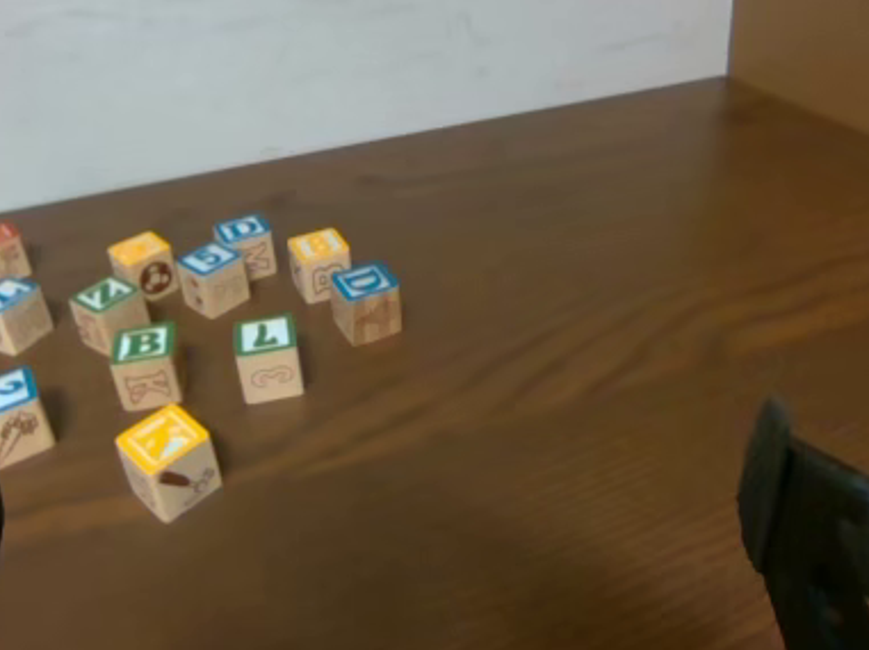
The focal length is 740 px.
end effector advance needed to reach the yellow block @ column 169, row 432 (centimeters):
17.7
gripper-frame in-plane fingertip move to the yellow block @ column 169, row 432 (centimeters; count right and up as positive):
-8.2, -13.0
